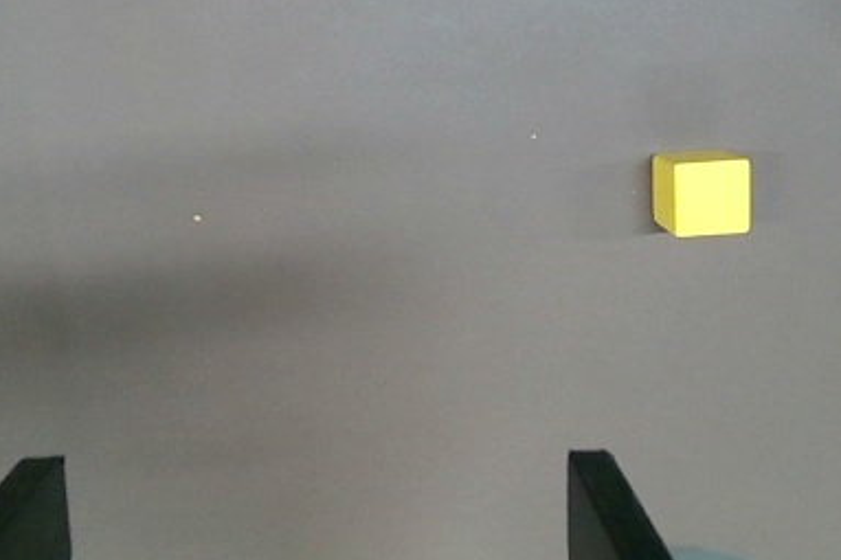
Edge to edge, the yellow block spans 0.062 m.
